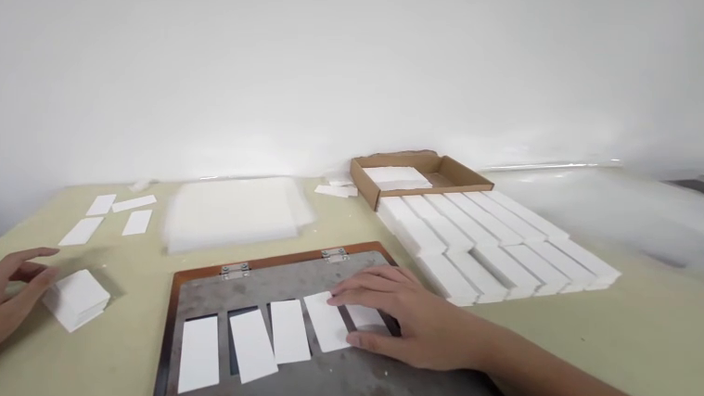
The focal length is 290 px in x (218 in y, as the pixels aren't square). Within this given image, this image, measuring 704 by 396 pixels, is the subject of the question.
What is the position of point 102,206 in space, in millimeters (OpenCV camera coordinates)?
(-486, 29, 519)

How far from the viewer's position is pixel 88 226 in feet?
1.55

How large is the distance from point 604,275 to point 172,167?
0.81 m

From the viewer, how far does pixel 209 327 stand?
35.6 cm

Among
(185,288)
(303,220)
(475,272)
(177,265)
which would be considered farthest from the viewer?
(303,220)

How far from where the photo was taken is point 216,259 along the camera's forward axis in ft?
1.48

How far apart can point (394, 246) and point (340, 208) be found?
138 millimetres

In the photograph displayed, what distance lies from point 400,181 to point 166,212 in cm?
50.5

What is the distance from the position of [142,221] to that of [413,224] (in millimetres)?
475

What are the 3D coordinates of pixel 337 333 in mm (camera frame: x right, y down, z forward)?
(-20, 193, 376)

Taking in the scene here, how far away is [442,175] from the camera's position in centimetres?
80.6

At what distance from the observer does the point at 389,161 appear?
0.71m

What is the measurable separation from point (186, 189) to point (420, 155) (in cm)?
55.5

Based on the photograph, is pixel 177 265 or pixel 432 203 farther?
pixel 432 203

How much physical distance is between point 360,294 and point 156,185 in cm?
52.2

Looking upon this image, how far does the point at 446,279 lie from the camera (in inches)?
18.09

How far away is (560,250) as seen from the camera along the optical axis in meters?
0.53

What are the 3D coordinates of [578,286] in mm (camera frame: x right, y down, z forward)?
(299, 148, 501)

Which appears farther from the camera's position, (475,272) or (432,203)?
(432,203)

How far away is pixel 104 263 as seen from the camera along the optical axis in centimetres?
41.9

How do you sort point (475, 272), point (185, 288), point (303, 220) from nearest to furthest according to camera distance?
point (185, 288) → point (475, 272) → point (303, 220)

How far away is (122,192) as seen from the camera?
22.19 inches
